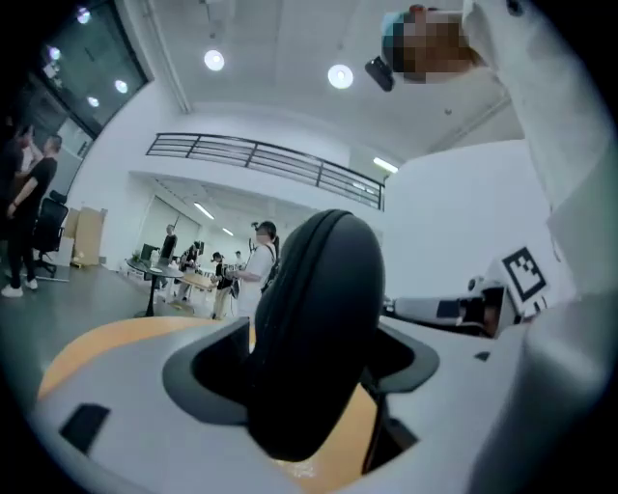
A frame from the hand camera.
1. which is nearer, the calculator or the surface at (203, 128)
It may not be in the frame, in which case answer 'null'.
null
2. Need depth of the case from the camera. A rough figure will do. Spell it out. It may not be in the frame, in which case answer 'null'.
eight centimetres
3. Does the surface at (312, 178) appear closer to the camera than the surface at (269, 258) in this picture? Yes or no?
no
